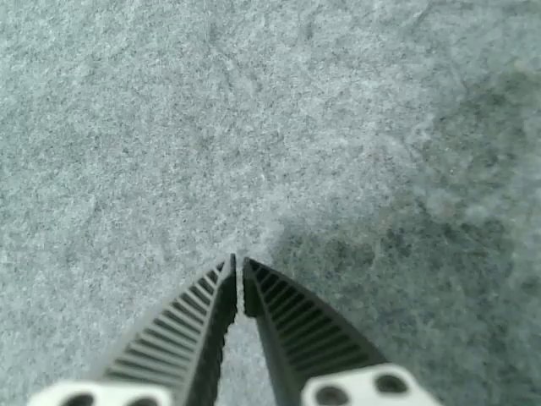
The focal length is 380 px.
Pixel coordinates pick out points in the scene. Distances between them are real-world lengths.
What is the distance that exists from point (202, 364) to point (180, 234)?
98 millimetres

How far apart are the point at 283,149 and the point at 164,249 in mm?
72

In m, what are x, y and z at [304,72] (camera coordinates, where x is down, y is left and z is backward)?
(-0.058, -0.019, -0.173)

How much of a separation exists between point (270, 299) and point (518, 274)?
9.2 cm

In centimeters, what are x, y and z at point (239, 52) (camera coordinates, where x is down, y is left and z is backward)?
(-7.1, 1.1, -18.4)

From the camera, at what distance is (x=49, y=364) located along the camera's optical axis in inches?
7.34

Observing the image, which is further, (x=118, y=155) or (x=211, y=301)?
(x=118, y=155)

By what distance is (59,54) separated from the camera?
0.728 ft

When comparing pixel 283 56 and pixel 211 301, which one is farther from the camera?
pixel 283 56

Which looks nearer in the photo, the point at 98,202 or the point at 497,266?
the point at 497,266

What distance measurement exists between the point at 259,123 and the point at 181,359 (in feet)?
0.379

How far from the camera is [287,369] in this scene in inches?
3.20

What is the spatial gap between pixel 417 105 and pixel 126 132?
0.454 ft

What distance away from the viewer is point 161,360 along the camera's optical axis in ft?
0.279

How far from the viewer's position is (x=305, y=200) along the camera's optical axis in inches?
6.42

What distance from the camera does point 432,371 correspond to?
0.453ft

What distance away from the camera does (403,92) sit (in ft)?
0.520

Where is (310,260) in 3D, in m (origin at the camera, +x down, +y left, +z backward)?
(0.024, -0.020, -0.157)

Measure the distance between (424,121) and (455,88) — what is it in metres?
0.017

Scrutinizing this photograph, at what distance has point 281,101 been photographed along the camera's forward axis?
0.174 metres

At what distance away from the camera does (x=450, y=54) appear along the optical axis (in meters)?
0.155
